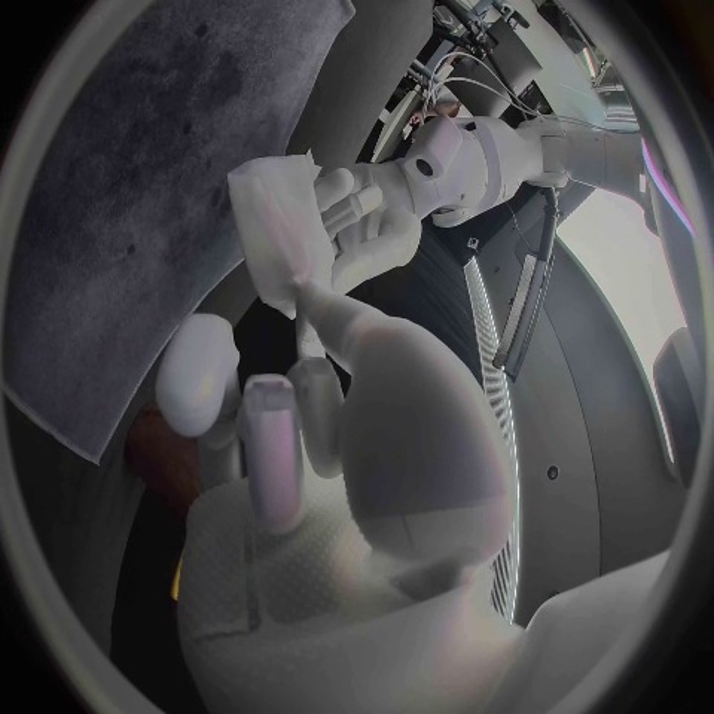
Q: Which of the spot at pixel (192, 235) and the spot at pixel (198, 272) is at the greater distance from the camera? Reply in plain English.
A: Of the spot at pixel (192, 235) and the spot at pixel (198, 272), the camera is farther from the spot at pixel (198, 272).
Q: Is the spot at pixel (394, 287) further away from the camera than the spot at pixel (228, 280)? (yes/no)
A: Yes.
Q: What's the distance from my viewpoint to the spot at pixel (455, 302)? Answer in inches. Reply in plain English.
A: From the viewpoint of this photo, the spot at pixel (455, 302) is 71.0 inches away.
Q: What distance is there between the spot at pixel (228, 280) and the spot at pixel (214, 299)? Answer in inches. Reply in plain English.
A: distance from the spot at pixel (228, 280) to the spot at pixel (214, 299) is roughly 1.2 inches
Q: Check: the spot at pixel (214, 299) nearer than 13 inches to camera? (yes/no)
A: Yes.
Q: At what distance from the camera does the spot at pixel (204, 197) appear? Answer in inches. Reply in plain English.
A: The spot at pixel (204, 197) sits 4.8 inches from the camera.
